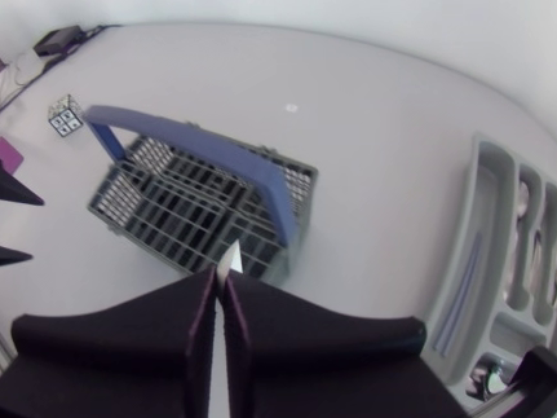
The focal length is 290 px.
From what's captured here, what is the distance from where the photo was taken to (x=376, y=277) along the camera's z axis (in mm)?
351

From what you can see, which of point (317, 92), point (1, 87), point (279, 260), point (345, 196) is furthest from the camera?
point (1, 87)

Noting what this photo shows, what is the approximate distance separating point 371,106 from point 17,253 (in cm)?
56.1

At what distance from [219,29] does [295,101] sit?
1.159 feet

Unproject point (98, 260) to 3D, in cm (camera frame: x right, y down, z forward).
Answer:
(-26.7, 8.2, 38.0)

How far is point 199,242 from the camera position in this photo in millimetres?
263

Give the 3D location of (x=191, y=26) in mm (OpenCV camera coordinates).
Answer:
(-217, -502, 668)

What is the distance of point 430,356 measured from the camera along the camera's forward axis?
29.7 centimetres

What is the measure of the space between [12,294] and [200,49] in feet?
2.190

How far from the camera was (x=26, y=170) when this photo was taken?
485 mm

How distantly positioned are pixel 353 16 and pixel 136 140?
0.532 meters

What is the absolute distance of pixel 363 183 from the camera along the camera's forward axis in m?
0.413

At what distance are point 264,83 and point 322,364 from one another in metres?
0.547

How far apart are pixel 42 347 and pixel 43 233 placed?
0.533 metres

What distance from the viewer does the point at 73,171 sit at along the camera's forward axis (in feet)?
1.524

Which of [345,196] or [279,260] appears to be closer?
[279,260]

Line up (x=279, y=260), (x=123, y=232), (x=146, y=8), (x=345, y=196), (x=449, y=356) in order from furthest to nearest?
(x=146, y=8) > (x=345, y=196) > (x=449, y=356) > (x=123, y=232) > (x=279, y=260)

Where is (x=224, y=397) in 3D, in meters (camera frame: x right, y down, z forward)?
(-0.053, 0.225, 0.293)

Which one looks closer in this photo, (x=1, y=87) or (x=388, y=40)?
(x=388, y=40)

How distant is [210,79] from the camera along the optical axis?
54.3cm

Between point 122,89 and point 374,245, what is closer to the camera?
point 374,245

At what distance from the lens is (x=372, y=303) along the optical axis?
33.7 cm

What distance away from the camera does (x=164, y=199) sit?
11.20 inches
